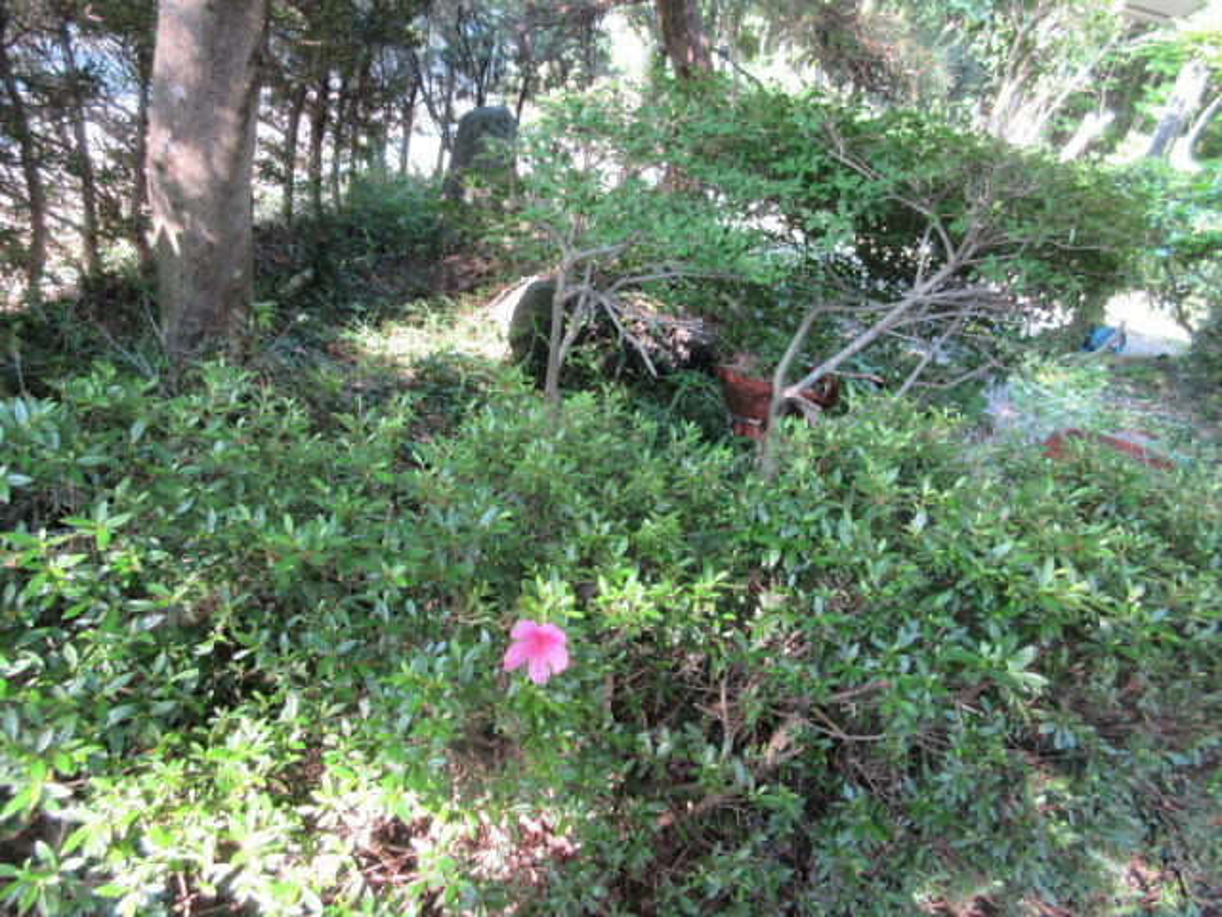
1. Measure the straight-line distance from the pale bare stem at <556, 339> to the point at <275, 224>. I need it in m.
1.51 m
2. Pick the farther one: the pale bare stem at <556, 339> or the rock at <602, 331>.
The rock
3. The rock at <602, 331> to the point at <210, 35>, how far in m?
1.30 m
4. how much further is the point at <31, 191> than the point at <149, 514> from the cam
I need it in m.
1.08 m
